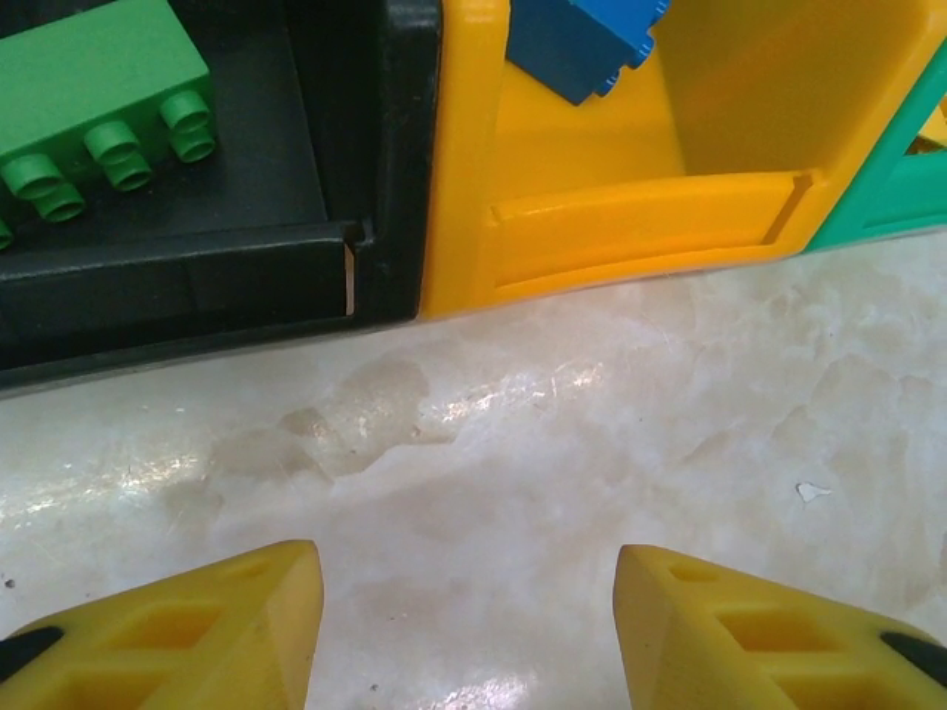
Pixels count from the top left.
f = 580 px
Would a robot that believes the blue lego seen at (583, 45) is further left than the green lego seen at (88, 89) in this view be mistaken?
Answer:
Yes.
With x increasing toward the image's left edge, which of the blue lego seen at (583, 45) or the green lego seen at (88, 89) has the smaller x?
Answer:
The blue lego.
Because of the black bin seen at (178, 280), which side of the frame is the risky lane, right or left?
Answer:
Left.
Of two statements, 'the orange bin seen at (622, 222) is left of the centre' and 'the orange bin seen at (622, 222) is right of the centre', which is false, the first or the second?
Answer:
The first.
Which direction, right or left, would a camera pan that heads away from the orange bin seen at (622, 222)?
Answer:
Left.
